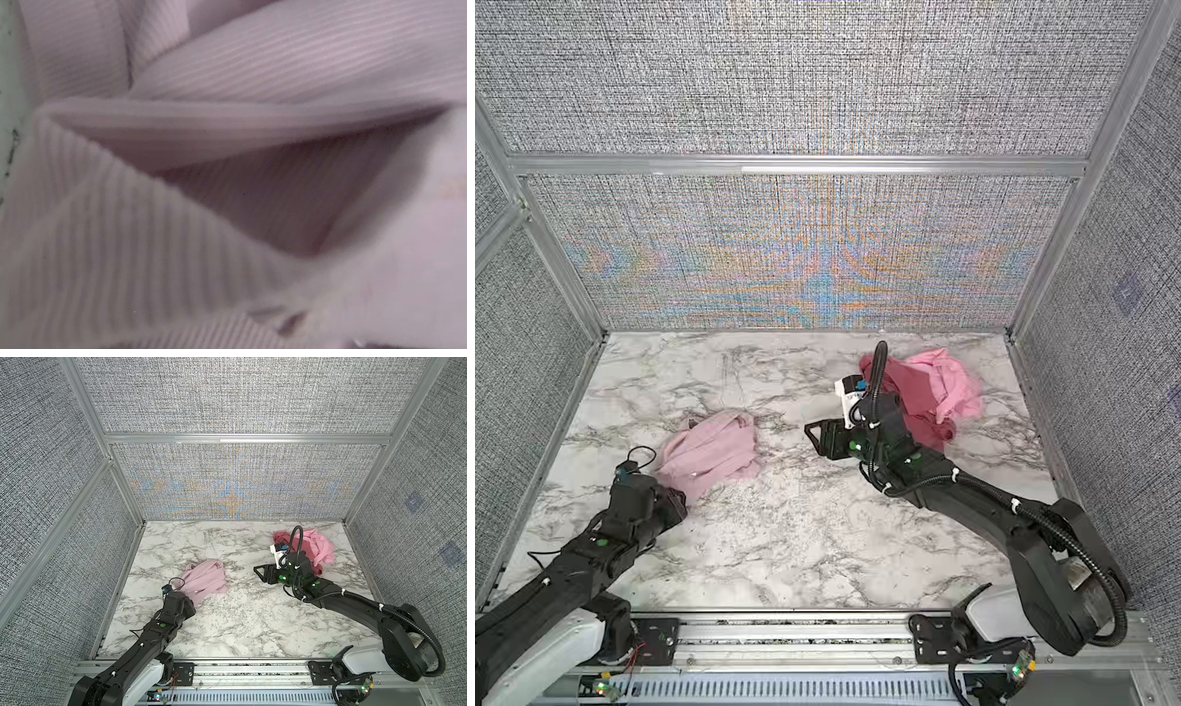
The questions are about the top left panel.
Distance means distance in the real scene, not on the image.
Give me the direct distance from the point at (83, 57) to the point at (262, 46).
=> About 4.3 cm
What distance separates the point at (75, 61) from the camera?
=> About 10.6 cm
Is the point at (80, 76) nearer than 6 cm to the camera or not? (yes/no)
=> No
